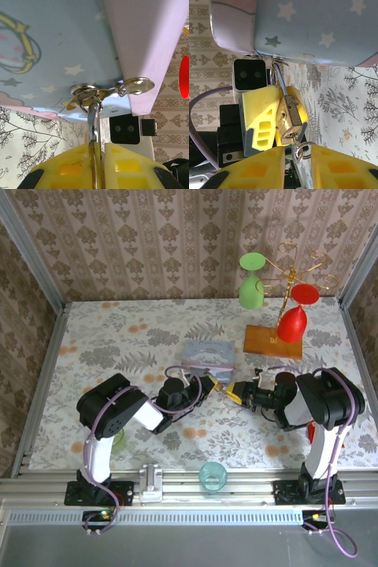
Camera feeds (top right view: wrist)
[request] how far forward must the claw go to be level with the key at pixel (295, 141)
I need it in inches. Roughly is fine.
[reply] Around 1 inch to go.
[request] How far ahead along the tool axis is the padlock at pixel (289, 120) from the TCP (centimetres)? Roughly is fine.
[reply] 2 centimetres in the pointing direction.
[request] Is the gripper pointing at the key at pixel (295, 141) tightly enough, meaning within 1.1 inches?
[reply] Yes.
